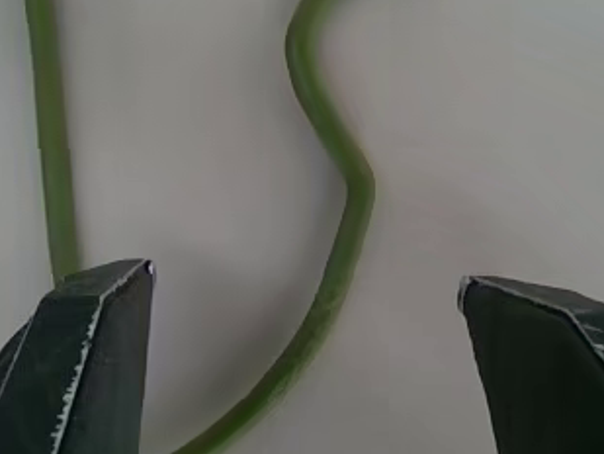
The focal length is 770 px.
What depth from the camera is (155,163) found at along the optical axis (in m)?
0.127

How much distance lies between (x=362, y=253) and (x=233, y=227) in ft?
0.073

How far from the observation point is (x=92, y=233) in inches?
4.93

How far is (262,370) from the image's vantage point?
12.7 cm

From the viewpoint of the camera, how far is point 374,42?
0.134 metres

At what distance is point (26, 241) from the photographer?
0.123 m

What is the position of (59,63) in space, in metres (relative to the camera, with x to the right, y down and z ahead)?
(-0.040, -0.027, 0.125)

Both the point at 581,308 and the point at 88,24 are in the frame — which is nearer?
the point at 581,308

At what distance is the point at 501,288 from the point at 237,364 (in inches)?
1.97

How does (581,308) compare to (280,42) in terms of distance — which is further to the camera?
(280,42)

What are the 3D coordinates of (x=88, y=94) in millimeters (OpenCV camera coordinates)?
(-35, -22, 125)

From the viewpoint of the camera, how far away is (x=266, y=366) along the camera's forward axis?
12.7 centimetres

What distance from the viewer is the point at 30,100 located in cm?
12.4

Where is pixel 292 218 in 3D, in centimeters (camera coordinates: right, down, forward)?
(-0.2, -0.1, 13.0)

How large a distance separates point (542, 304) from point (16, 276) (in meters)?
0.082

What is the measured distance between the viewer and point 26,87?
124mm

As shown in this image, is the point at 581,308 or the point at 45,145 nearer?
the point at 581,308

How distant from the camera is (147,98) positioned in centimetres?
12.7

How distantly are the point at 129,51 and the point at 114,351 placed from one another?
0.066m

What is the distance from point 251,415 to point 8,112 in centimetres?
6.3

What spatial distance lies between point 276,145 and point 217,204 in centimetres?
1.4
